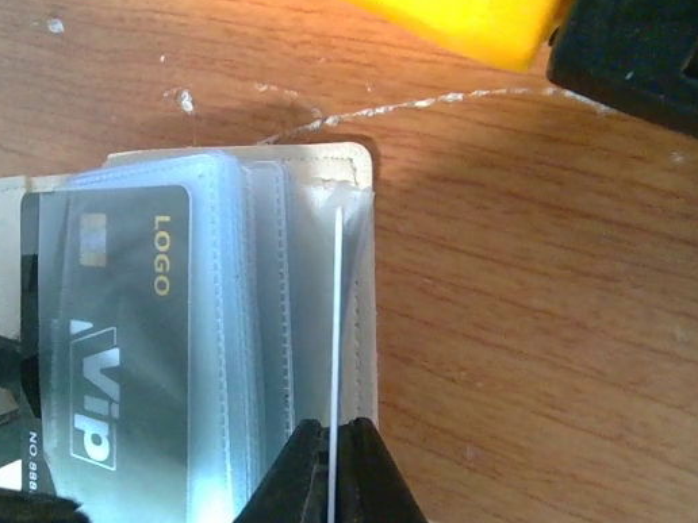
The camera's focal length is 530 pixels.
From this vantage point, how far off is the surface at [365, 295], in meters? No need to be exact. 0.11 meters
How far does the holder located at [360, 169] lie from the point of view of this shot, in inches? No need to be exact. 4 inches
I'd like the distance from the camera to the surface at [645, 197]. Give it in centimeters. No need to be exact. 10 centimeters
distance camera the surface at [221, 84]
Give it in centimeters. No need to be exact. 12 centimeters
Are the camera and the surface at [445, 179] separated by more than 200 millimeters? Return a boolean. false
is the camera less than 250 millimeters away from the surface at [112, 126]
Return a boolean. true
